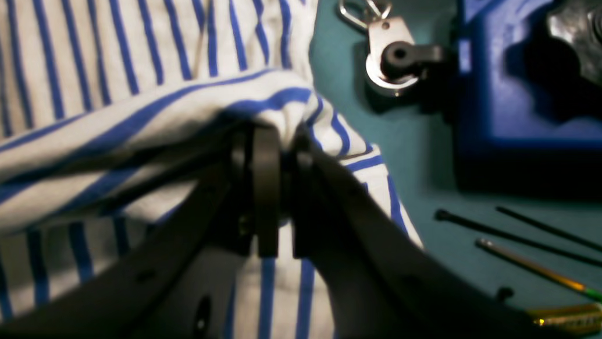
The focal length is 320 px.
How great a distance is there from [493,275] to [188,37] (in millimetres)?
223

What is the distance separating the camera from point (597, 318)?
6.73 inches

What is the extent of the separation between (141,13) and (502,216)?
244 millimetres

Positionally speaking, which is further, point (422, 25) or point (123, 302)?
point (422, 25)

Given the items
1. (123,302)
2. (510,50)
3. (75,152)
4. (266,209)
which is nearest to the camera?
(123,302)

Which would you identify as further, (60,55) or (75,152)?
(60,55)

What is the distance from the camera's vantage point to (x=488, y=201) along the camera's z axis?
0.188m

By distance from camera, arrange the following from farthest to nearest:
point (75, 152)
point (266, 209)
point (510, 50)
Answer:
1. point (510, 50)
2. point (75, 152)
3. point (266, 209)

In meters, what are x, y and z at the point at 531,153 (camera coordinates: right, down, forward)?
(0.115, -0.008, 0.166)

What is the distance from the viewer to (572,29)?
0.479 ft

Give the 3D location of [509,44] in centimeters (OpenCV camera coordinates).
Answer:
(10.4, -6.3, 16.4)

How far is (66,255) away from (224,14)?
15.7 centimetres

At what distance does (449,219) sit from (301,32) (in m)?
0.139

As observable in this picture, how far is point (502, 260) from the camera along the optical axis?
0.184 metres

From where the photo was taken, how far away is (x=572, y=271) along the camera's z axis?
184 millimetres

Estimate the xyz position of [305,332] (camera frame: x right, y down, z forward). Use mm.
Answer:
(2, 83, 165)

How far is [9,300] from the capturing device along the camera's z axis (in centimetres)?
14.4

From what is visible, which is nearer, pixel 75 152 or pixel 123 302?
pixel 123 302

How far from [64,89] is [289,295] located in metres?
0.163

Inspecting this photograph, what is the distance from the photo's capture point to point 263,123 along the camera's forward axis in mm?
109

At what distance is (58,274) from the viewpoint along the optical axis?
0.145m

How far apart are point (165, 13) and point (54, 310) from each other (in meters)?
0.191

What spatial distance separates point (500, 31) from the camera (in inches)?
6.53
